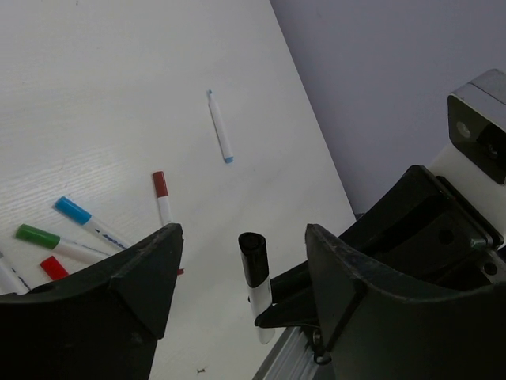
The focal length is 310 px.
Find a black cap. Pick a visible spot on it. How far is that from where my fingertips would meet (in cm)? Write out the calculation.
Where the fingertips would meet: at (243, 228), depth ≈ 14.9 cm
Black cap: at (251, 243), depth ≈ 13.9 cm
Ahead = object depth − fingertip depth = 13.9 − 14.9 = -1.0 cm
Right of the fingertips ≈ 0.4 cm
Down from the fingertips ≈ 0.6 cm
Distance = √(ahead² + right² + down²) = √((-1.0)² + 0.4² + 0.6²) = 1.2 cm
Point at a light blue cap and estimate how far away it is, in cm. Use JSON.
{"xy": [64, 205], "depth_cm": 28.0}
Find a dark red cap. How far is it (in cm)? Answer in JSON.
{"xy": [51, 265], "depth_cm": 26.5}
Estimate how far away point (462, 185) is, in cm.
16.6
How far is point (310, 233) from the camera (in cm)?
13.8
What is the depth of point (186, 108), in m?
0.42
